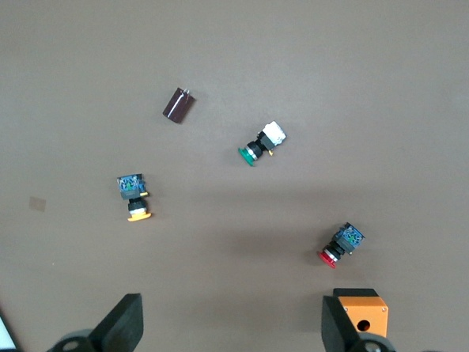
(1) My hand camera: how far up or down to the little dark maroon cylindrical capacitor from my aim? No need to be exact. Write numbers in words.
Solution: Up six inches
(2) Is the little dark maroon cylindrical capacitor positioned to the left or right of the gripper in this frame?
Solution: Left
(3) Quick check: fingertips to the little dark maroon cylindrical capacitor, along the approach axis, how far? No need to be exact. Write numbers in words.
Solution: Fourteen inches
